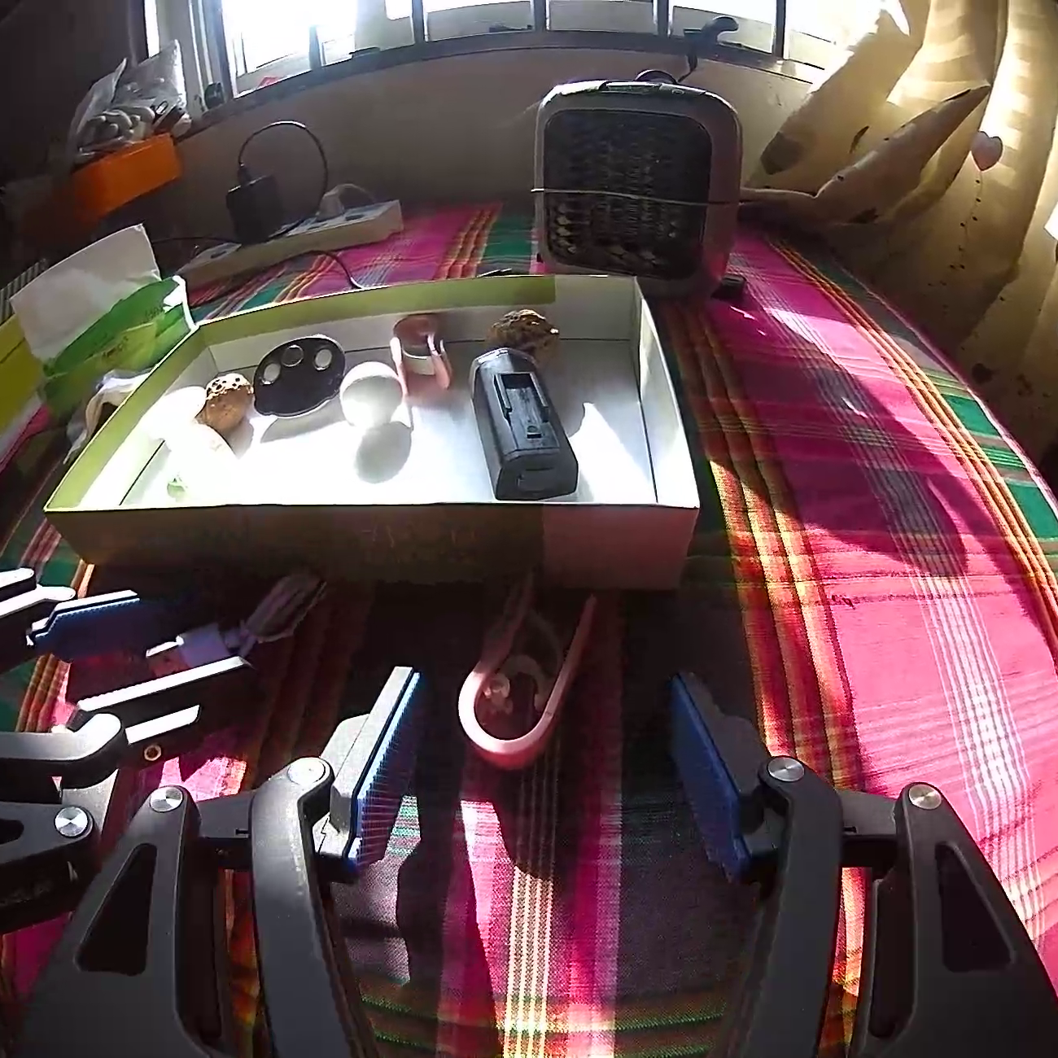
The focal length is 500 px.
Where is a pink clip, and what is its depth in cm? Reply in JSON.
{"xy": [487, 692], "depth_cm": 11.5}
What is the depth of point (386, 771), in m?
0.085
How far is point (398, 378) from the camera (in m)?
0.188
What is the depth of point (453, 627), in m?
0.139
